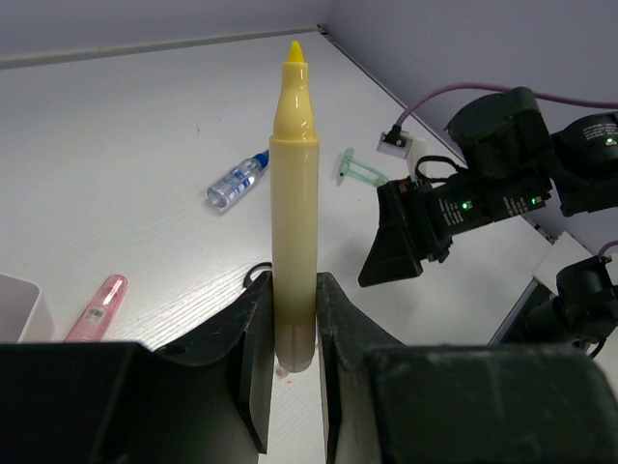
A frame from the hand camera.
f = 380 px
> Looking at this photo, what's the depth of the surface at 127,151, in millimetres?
Its depth is about 495 mm.
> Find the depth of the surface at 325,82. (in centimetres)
Somewhere near 76.4 cm.
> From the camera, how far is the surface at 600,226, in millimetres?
The camera is 714 mm from the surface at 600,226.
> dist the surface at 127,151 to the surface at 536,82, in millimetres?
Around 703 mm, point to point.
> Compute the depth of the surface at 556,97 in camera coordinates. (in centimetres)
The depth is 62.8 cm.
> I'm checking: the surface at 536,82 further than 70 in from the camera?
No.
